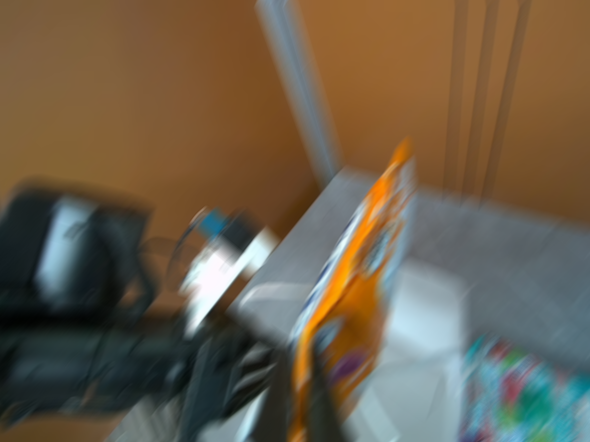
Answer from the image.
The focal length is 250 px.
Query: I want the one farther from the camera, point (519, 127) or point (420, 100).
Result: Point (420, 100) is more distant.
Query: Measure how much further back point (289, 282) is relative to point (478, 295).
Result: The gap is 17.1 cm.
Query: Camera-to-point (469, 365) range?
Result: That's 36.9 cm.
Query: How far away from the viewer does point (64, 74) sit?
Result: Roughly 35.2 cm.
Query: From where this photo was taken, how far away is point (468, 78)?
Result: The camera is 40.2 cm from point (468, 78).
